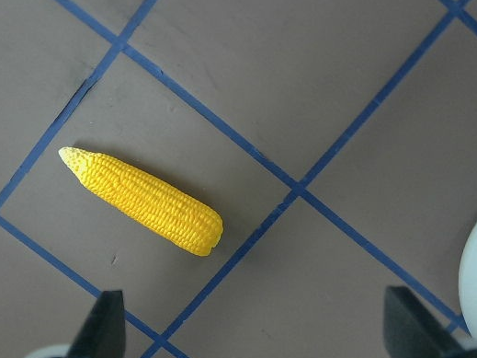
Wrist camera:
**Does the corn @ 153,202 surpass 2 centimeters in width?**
Yes.

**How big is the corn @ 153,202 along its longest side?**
185 millimeters.

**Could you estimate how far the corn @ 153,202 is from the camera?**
416 millimeters.

